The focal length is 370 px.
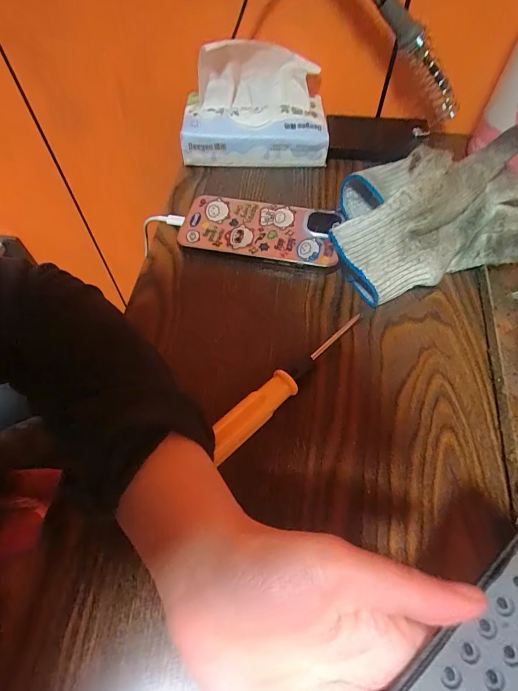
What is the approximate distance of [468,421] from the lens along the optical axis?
24.5 cm

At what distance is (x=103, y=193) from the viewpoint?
0.264m

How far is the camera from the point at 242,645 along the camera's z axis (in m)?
0.137

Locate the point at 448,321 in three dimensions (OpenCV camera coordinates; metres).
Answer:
(0.147, -0.019, 0.286)

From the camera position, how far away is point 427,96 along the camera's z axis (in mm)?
364

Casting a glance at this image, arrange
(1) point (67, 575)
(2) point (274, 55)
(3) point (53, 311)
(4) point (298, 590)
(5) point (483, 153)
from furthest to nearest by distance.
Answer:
(2) point (274, 55), (5) point (483, 153), (3) point (53, 311), (1) point (67, 575), (4) point (298, 590)

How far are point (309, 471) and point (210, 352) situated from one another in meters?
0.125

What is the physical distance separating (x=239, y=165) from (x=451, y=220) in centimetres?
21.2

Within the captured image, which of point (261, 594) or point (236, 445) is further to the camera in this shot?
point (236, 445)

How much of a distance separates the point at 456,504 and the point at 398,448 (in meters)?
0.043

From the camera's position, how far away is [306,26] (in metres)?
0.350

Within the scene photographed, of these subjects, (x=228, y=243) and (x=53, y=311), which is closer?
(x=53, y=311)

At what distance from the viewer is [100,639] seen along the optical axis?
0.613 feet

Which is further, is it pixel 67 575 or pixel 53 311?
pixel 53 311

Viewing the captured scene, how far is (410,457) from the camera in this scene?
0.765ft

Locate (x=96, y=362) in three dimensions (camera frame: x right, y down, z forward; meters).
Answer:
(-0.122, 0.012, 0.273)

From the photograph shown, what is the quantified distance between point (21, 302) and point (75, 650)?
0.646 ft

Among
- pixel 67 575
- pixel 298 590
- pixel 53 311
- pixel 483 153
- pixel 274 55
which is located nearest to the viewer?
pixel 298 590

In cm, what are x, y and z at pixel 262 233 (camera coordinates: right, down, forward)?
(0.3, -9.8, 32.1)

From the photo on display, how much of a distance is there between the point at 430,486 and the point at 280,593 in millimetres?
136

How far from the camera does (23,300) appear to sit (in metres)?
0.235

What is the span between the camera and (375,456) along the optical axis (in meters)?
0.233
